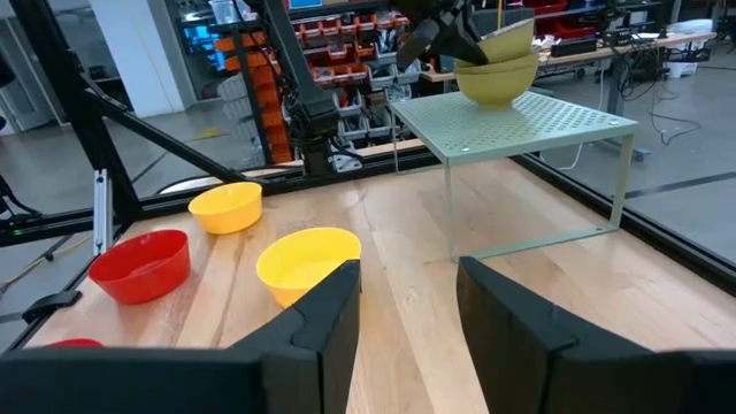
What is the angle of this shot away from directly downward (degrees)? 63
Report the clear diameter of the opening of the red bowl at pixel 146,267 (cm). 10
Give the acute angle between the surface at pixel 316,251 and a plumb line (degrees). 22
